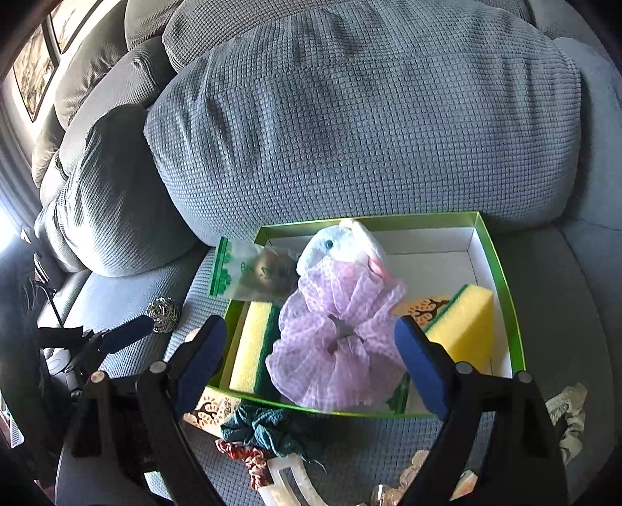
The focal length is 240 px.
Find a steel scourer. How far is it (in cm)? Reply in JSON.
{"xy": [164, 310], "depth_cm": 32.2}
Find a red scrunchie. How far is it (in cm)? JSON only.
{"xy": [249, 455], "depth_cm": 15.9}
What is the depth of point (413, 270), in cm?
27.8
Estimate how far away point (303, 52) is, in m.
0.187
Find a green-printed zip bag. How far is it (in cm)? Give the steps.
Position in the image: (253, 273)
Endpoints: (249, 301), (259, 244)
Apparent span = sqrt((259 - 249)^2 + (301 - 244)^2) = 58 px
Actual span ≈ 6.1 cm
Depth = focal length * actual span / apparent span = 240 * 6.1 / 58 = 25.2 cm
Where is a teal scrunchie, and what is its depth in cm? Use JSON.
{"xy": [268, 428], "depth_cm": 16.6}
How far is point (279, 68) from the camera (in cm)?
19.3
